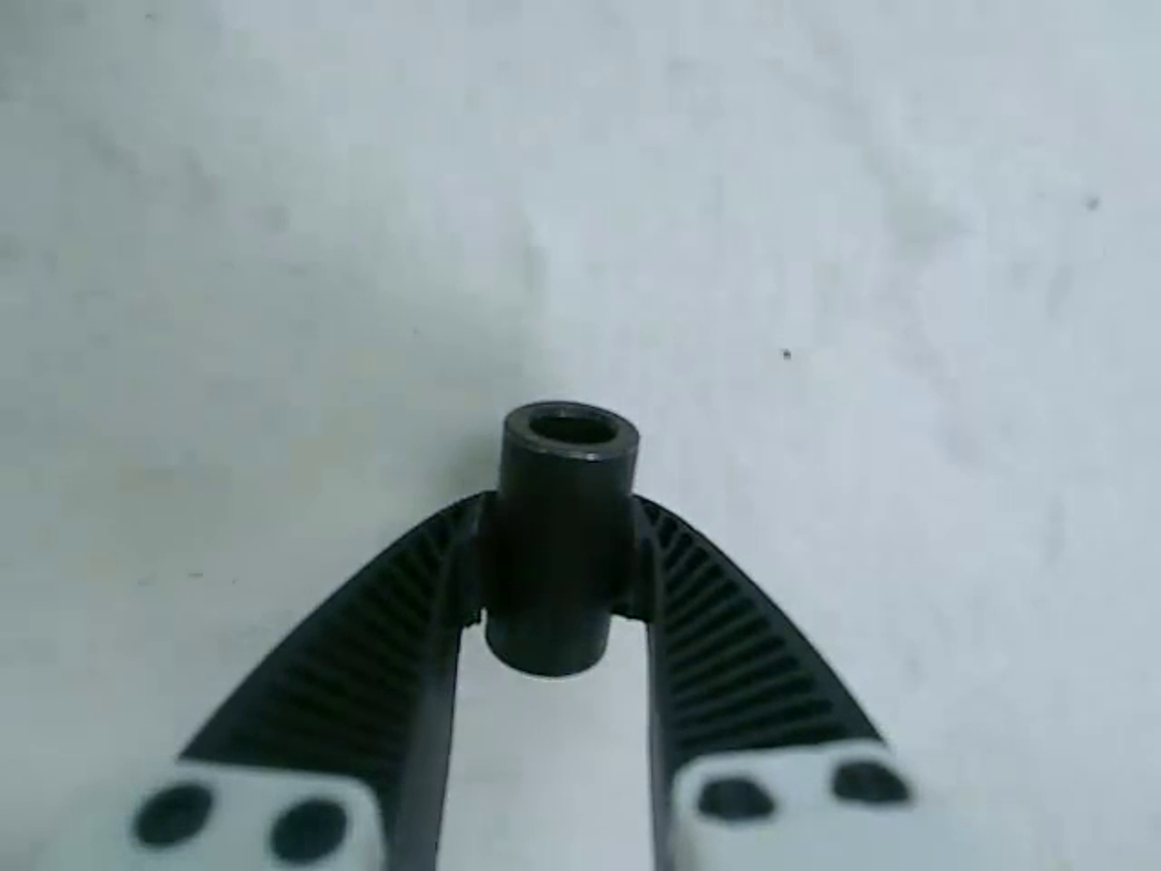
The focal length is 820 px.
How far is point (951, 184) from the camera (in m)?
0.127
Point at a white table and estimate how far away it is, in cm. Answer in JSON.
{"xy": [871, 218], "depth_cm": 12.9}
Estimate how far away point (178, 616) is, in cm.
14.3
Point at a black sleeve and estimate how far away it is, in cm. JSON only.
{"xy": [570, 463], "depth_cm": 11.2}
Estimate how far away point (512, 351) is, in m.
0.133
